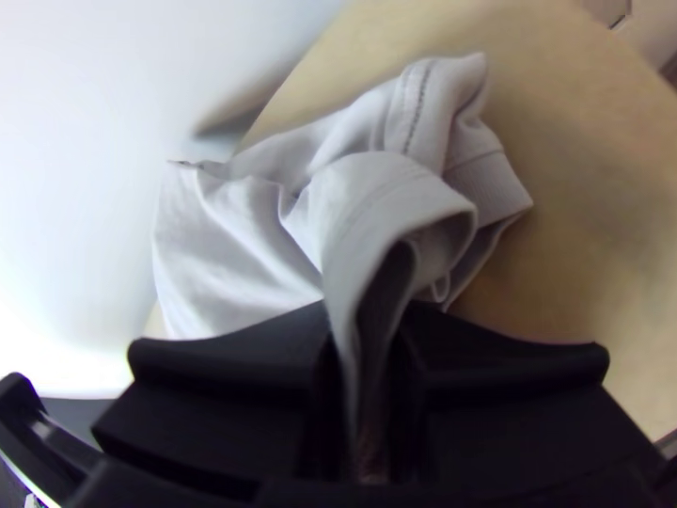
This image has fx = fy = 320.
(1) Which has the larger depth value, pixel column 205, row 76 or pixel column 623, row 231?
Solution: I'd go with pixel column 205, row 76.
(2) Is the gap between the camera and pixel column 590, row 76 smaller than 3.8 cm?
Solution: no
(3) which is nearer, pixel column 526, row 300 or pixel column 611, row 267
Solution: pixel column 611, row 267
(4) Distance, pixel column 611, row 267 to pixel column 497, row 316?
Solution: roughly 4 cm
